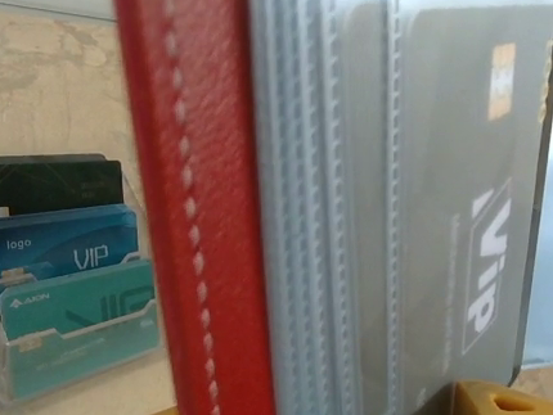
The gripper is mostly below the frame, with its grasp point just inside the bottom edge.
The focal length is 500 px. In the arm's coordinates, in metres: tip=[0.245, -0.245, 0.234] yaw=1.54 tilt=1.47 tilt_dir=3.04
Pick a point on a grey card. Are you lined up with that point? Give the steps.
Grey card: at (475, 212)
Going straight down, the gripper lands at: (351, 404)
Error right in the image: about -0.002 m
Error up in the image: about 0.011 m
Image right, in the arm's axes = (cos(yaw), sin(yaw)) = (cos(1.54), sin(1.54)) = (0.031, 1.000)
Image up, in the arm's axes = (-sin(yaw), cos(yaw)) = (-1.000, 0.031)
Move = error right * image right + error up * image up = -0.002 * (0.031, 1.000) + 0.011 * (-1.000, 0.031) = (-0.011, -0.002) m
Goal = tip + move = (0.245, -0.245) + (-0.011, -0.002) = (0.234, -0.247) m
Length of the move = sqrt((-0.011)^2 + (-0.002)^2) = 0.011 m
Lined up (within 0.02 m)? 0.011 < 0.02, so yes
